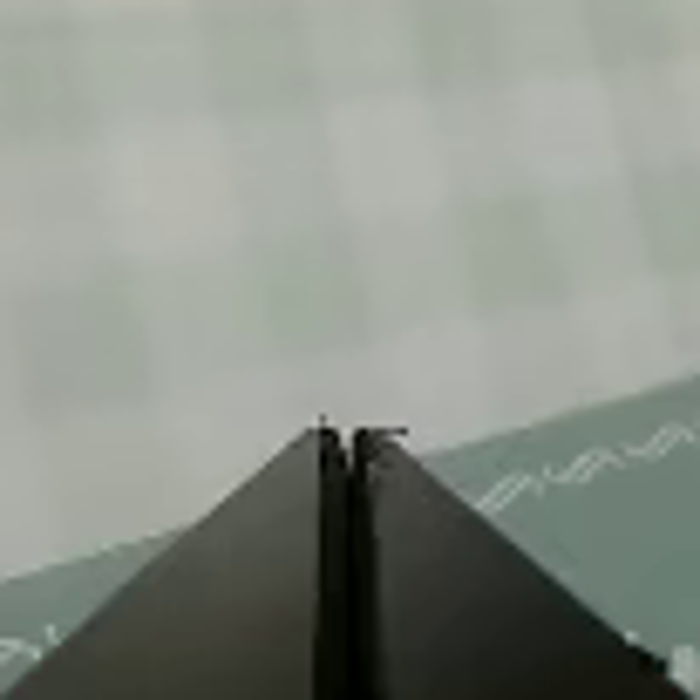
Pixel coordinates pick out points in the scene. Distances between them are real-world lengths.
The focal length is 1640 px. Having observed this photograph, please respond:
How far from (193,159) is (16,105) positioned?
0.054 metres

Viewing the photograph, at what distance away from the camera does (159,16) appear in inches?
18.91

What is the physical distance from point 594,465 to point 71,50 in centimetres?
20.9

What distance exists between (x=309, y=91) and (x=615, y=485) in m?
0.159

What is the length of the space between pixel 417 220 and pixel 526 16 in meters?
0.090

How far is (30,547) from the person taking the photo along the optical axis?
434 millimetres

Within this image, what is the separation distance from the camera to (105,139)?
46.4 cm

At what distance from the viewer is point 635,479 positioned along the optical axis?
53.2 cm

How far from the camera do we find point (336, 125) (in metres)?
0.503

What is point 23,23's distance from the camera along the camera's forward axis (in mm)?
459

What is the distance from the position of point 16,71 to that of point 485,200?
157 mm

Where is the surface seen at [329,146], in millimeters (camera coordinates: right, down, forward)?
(-6, -63, 501)

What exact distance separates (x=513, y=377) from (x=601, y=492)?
1.87 inches

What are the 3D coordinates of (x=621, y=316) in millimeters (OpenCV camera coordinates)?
(90, -11, 543)

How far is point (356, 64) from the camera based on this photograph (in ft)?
1.676

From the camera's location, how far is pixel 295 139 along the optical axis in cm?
49.5

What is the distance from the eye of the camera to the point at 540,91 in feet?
1.786

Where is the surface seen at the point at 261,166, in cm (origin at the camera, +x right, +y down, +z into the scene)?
(-2.6, -5.5, 48.8)
